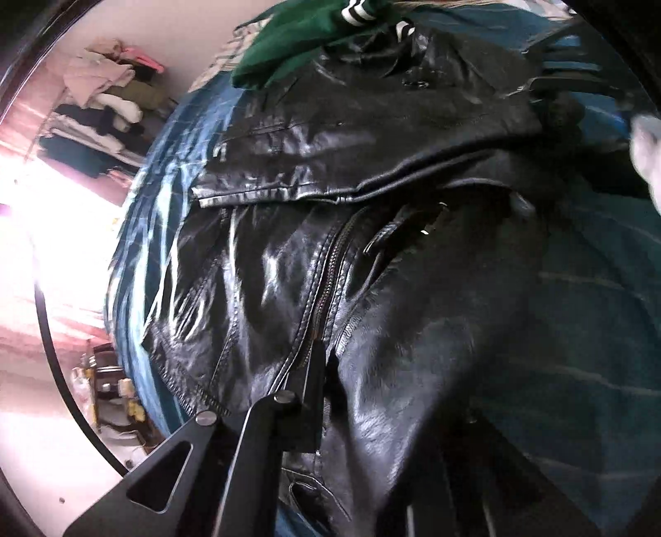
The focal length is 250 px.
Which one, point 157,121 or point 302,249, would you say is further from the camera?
point 157,121

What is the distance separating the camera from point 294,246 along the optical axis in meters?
0.22

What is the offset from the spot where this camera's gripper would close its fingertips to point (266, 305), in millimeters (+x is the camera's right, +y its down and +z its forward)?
(-57, -12, 85)

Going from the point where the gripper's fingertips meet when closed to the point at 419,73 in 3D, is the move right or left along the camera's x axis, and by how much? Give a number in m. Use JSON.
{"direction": "right", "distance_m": 0.096}

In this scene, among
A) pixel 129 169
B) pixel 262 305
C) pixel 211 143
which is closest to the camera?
pixel 262 305

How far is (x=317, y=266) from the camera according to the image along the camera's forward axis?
0.20 meters

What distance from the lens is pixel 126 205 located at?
646 millimetres

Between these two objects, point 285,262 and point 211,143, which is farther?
point 211,143

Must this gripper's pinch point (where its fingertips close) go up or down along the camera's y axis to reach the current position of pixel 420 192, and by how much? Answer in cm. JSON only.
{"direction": "up", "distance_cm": 9.9}

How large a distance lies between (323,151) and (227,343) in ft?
0.68

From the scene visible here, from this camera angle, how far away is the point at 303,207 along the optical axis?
0.742 feet

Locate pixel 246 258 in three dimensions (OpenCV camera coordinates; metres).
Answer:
(-0.086, -0.021, 0.243)

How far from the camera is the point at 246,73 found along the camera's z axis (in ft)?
1.06

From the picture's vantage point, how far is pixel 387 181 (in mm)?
174

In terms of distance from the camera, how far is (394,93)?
0.20 m

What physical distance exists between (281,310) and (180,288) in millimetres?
163

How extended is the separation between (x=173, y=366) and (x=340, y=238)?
0.24m

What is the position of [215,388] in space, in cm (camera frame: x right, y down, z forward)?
(-11.4, 10.7, 21.3)

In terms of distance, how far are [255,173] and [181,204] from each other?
254mm

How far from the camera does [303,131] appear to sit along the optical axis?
0.783ft

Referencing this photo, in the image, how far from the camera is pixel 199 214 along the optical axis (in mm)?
315

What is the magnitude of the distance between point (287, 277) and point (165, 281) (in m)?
0.21

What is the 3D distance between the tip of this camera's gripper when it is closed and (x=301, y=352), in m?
0.07

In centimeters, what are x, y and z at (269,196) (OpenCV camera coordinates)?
(-6.2, -8.2, 23.5)

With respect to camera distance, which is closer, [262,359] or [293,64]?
[262,359]

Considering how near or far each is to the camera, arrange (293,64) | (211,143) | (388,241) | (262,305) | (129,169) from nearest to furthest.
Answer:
(388,241)
(262,305)
(293,64)
(211,143)
(129,169)

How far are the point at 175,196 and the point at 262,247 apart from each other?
0.35 metres
